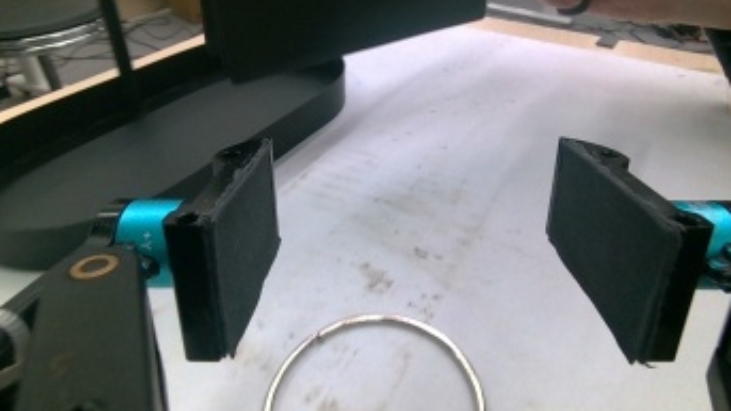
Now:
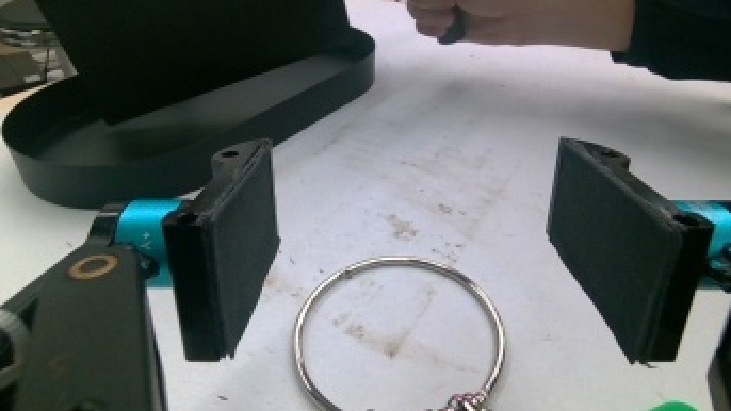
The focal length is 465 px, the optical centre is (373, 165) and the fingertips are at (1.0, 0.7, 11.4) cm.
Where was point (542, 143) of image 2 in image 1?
[520, 169]
